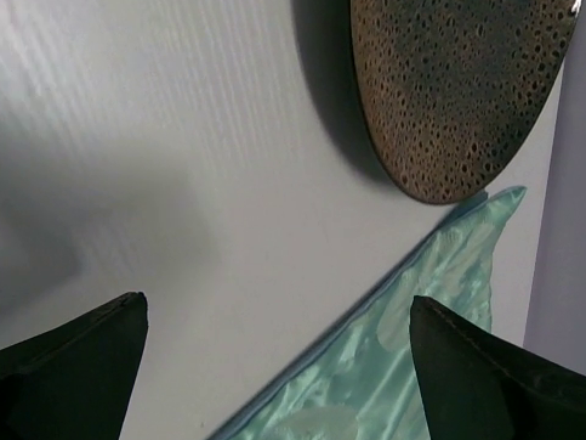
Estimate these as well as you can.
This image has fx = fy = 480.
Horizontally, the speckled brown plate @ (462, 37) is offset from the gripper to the right.
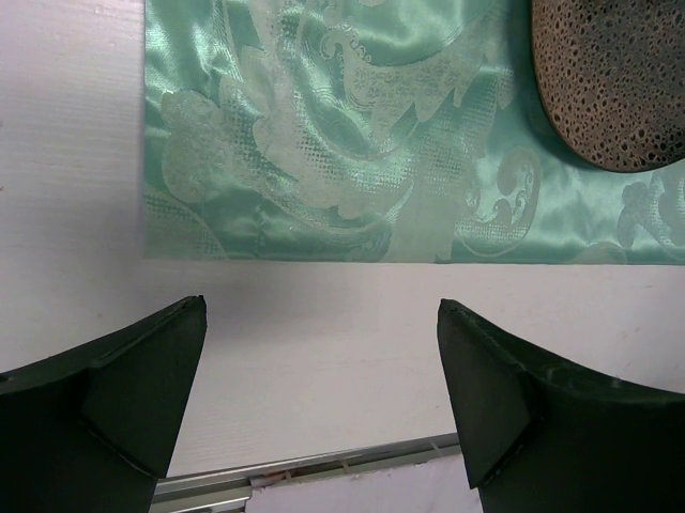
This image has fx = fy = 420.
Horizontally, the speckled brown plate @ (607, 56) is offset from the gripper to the right.
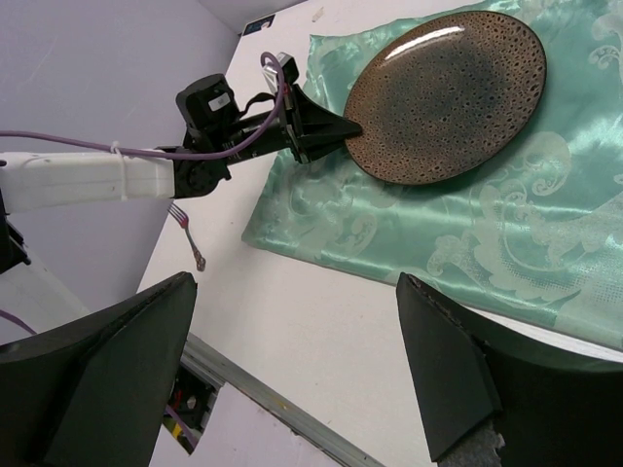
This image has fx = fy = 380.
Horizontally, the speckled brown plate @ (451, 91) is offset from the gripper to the right.
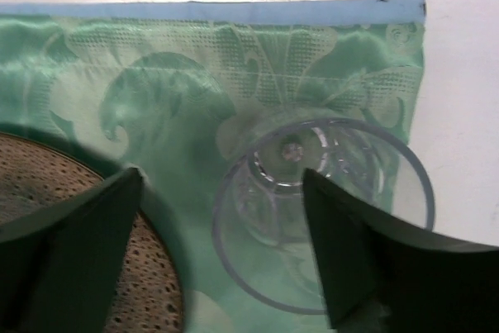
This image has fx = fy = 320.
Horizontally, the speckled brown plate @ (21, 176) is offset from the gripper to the left.
